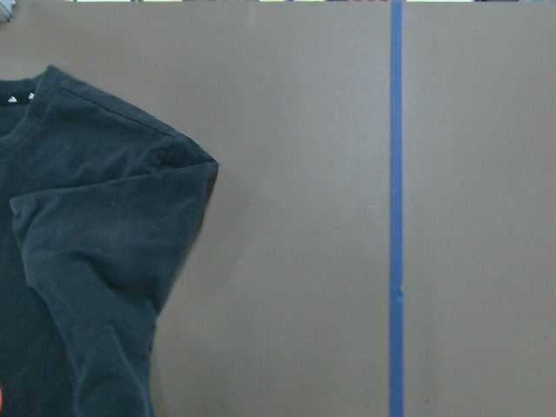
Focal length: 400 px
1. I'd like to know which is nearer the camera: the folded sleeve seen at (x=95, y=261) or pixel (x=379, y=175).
folded sleeve seen at (x=95, y=261)
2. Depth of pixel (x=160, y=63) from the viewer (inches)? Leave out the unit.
14.7
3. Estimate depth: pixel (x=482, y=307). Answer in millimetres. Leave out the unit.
293
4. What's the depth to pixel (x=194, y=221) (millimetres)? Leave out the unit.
309
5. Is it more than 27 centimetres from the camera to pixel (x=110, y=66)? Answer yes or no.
Yes.
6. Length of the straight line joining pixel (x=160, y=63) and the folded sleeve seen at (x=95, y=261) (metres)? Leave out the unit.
0.195
